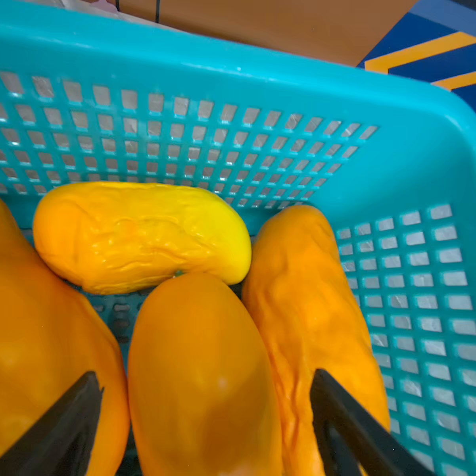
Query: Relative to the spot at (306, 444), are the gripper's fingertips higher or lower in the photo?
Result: higher
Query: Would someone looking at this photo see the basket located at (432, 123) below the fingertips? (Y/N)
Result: N
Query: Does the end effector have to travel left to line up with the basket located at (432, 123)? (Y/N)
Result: N
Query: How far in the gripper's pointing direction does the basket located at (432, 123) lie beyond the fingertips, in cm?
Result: 7.3
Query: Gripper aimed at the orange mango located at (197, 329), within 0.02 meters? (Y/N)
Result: Y
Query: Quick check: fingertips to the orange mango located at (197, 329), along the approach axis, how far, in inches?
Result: 0.7
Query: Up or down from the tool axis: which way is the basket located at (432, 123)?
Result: up
